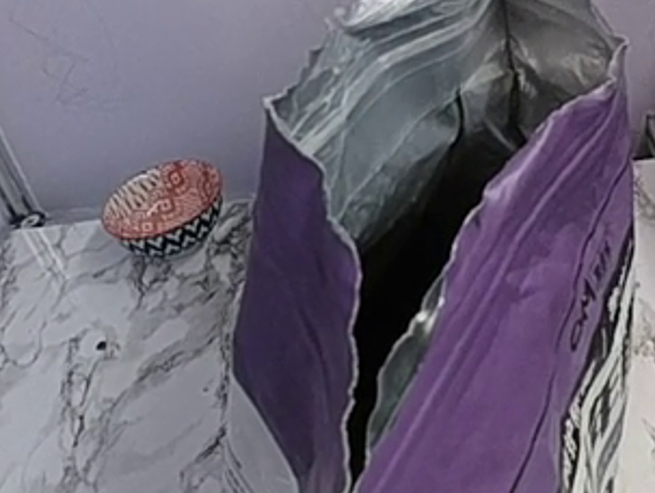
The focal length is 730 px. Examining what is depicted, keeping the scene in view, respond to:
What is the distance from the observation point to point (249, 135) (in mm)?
753

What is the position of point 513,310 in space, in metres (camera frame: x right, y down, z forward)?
(0.031, 0.011, 0.120)

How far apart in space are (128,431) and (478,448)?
45.2cm

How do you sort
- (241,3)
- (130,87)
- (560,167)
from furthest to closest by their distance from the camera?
1. (130,87)
2. (241,3)
3. (560,167)

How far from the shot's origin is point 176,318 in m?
0.605

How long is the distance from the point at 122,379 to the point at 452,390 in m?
0.497

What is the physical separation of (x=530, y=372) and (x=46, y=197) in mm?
825

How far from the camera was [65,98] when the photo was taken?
2.472 feet

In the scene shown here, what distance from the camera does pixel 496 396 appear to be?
0.117 m

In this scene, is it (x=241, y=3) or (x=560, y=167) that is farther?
(x=241, y=3)

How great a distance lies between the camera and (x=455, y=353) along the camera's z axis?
11.0 cm

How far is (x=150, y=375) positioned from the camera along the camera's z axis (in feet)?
1.835

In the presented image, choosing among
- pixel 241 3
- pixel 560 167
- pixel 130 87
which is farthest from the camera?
pixel 130 87

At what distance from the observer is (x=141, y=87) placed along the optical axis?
2.412ft

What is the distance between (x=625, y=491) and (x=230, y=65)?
1.729 feet

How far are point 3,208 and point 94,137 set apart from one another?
0.530 feet

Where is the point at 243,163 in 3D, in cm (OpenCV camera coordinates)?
(-9.0, -8.9, 77.7)

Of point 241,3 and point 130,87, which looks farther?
point 130,87

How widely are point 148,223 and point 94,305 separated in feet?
0.300

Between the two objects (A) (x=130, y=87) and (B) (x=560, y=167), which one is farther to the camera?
(A) (x=130, y=87)

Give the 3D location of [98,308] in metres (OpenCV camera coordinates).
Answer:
(-0.208, 0.056, 0.640)

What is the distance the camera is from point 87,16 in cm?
68.7

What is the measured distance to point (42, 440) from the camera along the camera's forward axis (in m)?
0.529
